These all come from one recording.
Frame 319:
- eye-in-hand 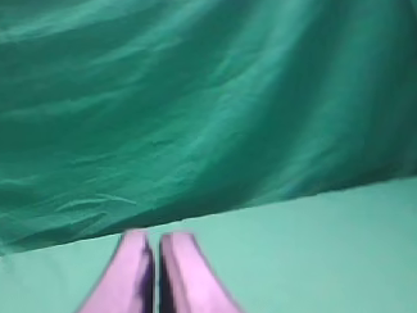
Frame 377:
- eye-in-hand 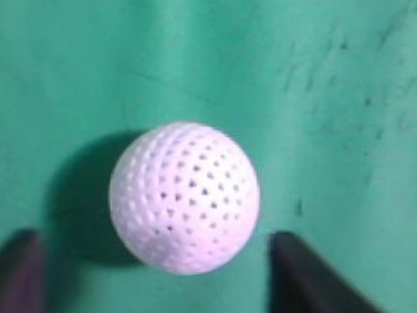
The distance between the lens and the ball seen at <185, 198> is 15.7 centimetres.
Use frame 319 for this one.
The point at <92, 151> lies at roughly 76.0 centimetres from the camera.
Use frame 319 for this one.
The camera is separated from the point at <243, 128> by 73.6 centimetres.
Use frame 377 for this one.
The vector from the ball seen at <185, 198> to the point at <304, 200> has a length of 5.5 centimetres.
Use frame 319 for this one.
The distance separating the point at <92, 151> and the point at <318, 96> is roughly 27.8 centimetres.
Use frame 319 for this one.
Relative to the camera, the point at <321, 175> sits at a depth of 76.0 centimetres.
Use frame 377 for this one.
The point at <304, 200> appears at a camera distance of 19.9 centimetres.
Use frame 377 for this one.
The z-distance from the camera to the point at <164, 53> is 19.0 centimetres.
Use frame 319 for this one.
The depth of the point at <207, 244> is 68.2 centimetres.
